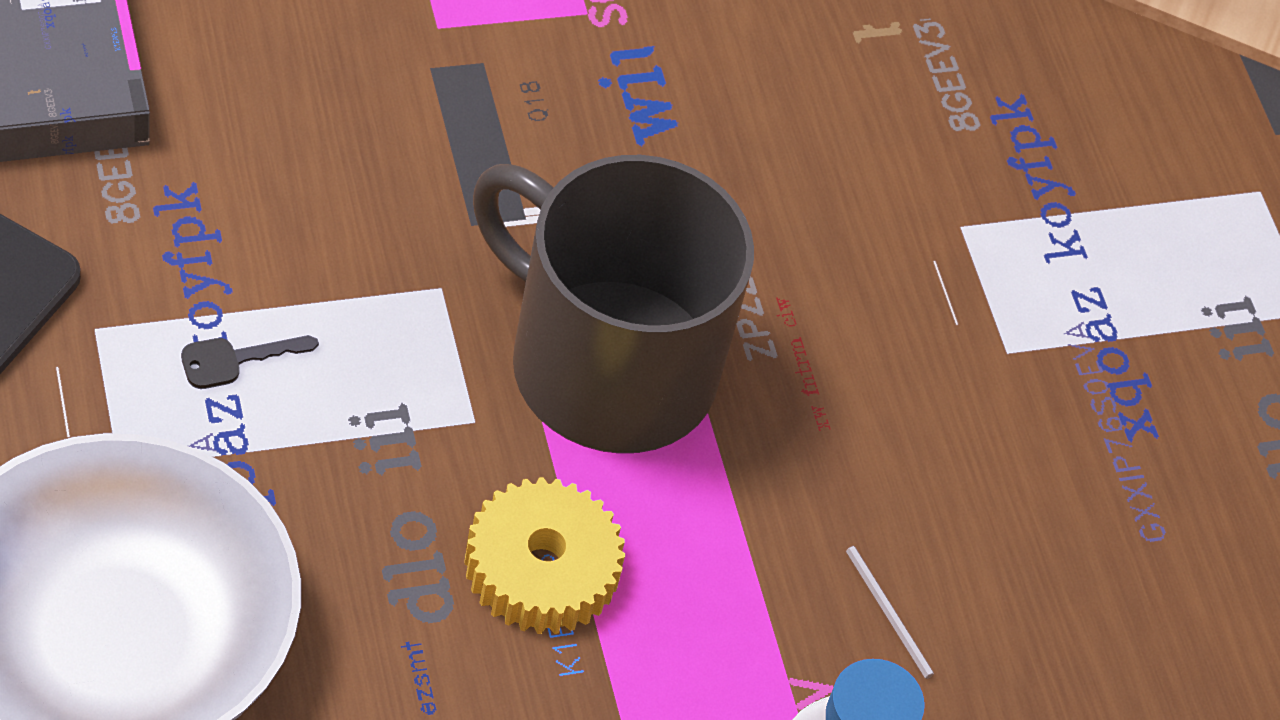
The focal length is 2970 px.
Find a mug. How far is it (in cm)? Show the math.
Location: (630, 271)
Opposite edges: (608, 157), (630, 452)
Size in the image = sqrt((630 - 608)**2 + (452 - 157)**2) = 296 px
Actual size ~ 11.6 cm
Depth = focal length * actual size / size in the image = 2970 * 11.6 / 296 = 116.4 cm
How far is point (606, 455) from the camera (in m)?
1.159
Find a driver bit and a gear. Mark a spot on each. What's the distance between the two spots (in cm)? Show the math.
Driver bit: pixel (890, 612), depth ~ 113.2 cm
Gear: pixel (533, 578), depth ~ 110.5 cm
Gap in the image plane ~ 13.6 cm
Depth gap = 113.2 - 110.5 = 2.7 cm
Total distance = sqrt(gap in the image plane**2 + depth gap**2) = sqrt(13.6**2 + 2.7**2) = 13.9 cm
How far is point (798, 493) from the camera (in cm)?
116.1
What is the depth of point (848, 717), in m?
0.948
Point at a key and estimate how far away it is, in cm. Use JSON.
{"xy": [228, 360], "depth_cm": 115.6}
